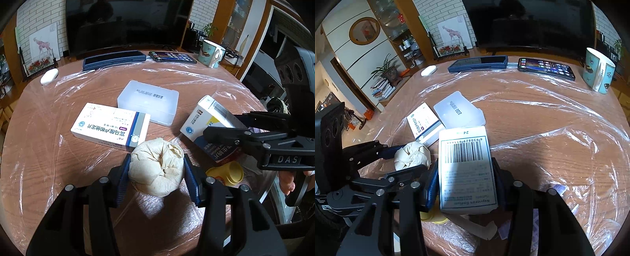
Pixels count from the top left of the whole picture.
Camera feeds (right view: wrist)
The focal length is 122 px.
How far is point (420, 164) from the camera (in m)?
0.135
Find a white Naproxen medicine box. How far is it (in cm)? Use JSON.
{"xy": [465, 169], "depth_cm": 9.3}
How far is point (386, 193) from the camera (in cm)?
6.2
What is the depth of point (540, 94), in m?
0.175
